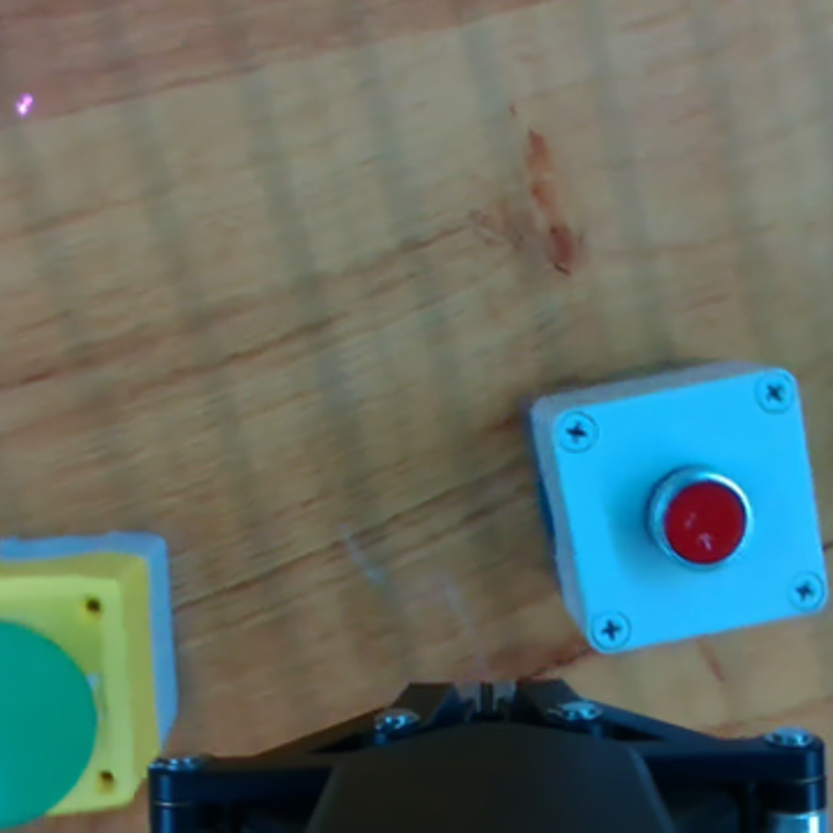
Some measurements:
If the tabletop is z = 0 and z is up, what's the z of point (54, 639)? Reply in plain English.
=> Measured up from the tabletop, point (54, 639) is at 0.069 m.
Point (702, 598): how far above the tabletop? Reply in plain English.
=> Relative to the tabletop, the height of point (702, 598) is 0.084 m.
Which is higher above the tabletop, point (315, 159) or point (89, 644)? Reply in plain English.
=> Of point (315, 159) and point (89, 644), point (89, 644) is higher.
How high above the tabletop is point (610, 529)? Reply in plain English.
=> Relative to the tabletop, the height of point (610, 529) is 0.084 m.
